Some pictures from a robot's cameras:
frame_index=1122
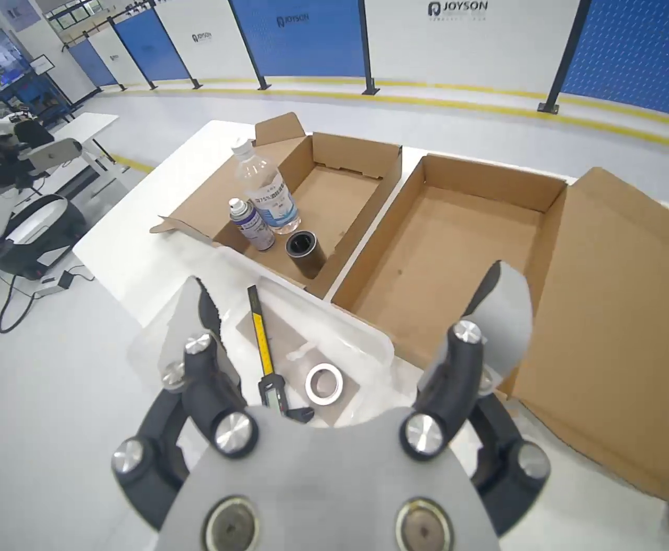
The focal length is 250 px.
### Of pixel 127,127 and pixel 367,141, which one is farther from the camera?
Pixel 127,127.

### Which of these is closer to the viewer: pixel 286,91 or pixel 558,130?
Pixel 558,130.

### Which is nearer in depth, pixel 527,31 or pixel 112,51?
Pixel 527,31.

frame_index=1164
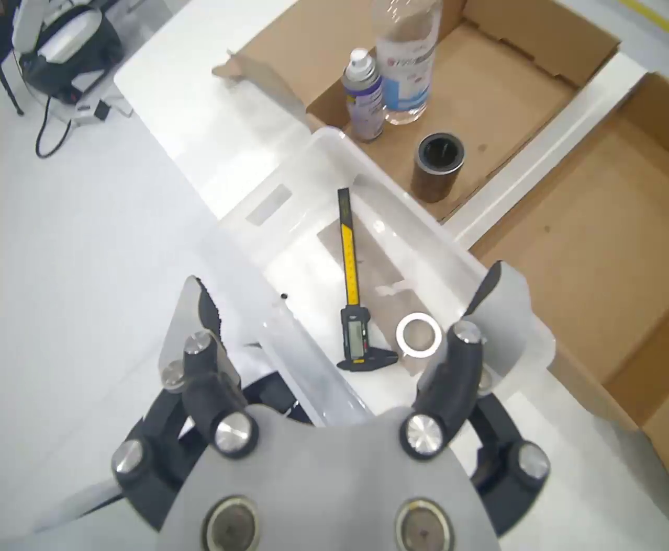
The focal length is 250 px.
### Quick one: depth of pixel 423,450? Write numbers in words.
Five centimetres.

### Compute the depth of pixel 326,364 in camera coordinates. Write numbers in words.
Thirty-one centimetres.

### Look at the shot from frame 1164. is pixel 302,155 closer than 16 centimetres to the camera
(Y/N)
N.

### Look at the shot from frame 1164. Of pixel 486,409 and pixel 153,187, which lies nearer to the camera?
Pixel 486,409.

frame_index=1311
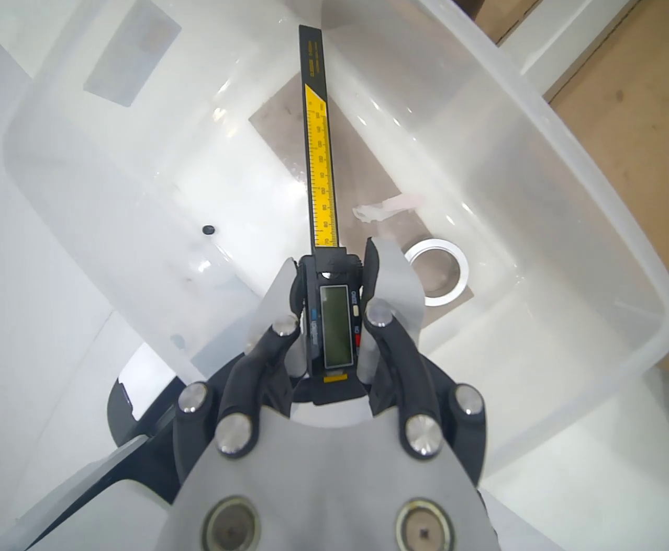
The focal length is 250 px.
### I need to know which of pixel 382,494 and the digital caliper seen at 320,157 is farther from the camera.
The digital caliper seen at 320,157.

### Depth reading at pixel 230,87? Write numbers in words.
Eighteen centimetres.

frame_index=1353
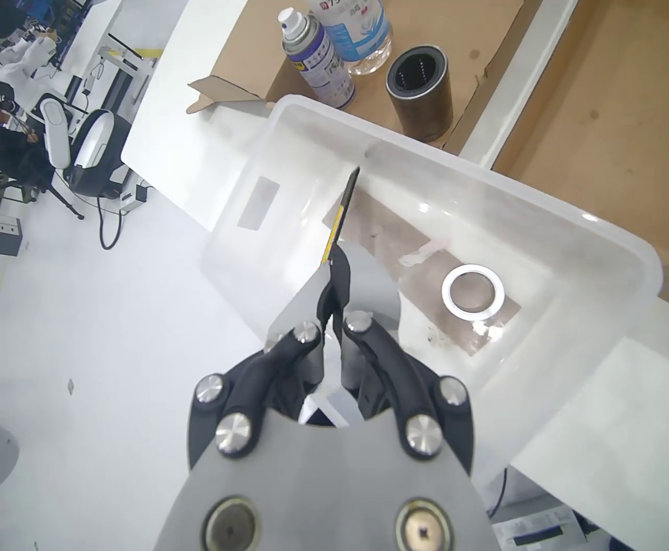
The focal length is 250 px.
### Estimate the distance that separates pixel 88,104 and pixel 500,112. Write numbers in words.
Four hundred fifty-four centimetres.

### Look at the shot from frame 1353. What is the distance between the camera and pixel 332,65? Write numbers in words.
Twenty-five centimetres.

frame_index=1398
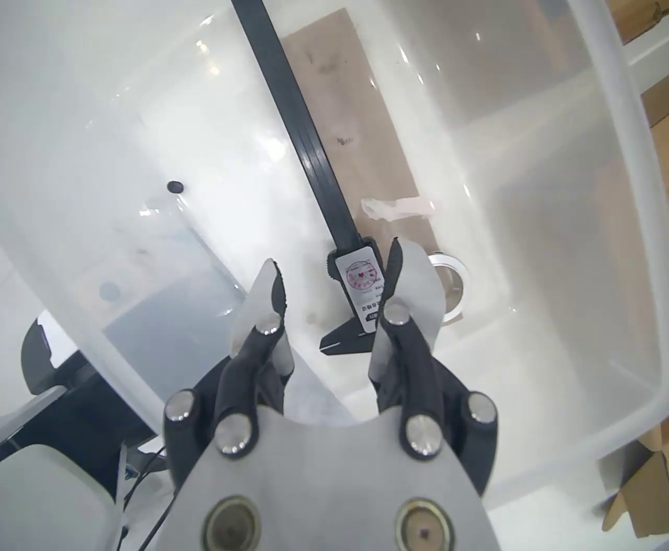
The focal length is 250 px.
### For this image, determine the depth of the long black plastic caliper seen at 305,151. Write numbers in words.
Thirteen centimetres.

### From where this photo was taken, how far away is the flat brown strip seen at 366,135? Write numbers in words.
Fifteen centimetres.

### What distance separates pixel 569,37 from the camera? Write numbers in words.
Thirteen centimetres.

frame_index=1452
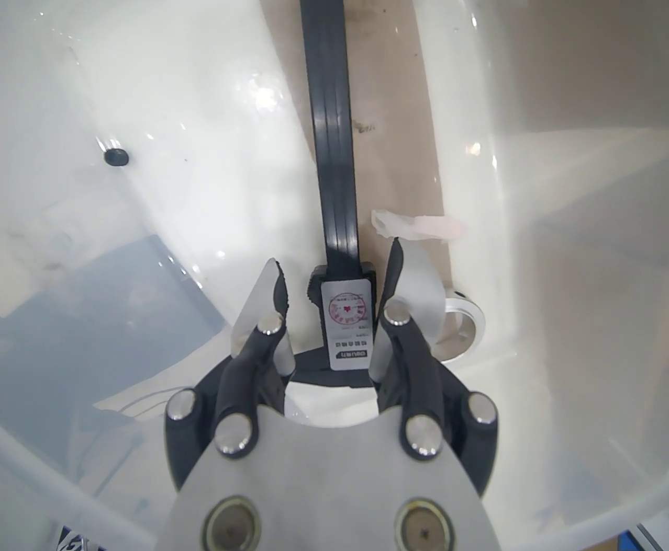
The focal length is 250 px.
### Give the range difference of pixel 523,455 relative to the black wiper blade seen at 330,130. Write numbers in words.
Fourteen centimetres.

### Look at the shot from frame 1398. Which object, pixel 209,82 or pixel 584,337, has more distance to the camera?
Pixel 584,337.

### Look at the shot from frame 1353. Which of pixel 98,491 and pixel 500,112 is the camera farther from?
Pixel 98,491.

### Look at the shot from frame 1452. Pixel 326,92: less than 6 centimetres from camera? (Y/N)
N.

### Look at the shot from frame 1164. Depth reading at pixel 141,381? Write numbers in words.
One hundred twenty centimetres.

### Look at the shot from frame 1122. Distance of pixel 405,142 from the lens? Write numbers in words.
One hundred seventy-nine centimetres.

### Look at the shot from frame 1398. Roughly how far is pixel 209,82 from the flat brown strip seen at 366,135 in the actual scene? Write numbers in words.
Ten centimetres.

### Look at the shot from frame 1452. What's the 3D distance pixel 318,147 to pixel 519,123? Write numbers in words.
Ten centimetres.

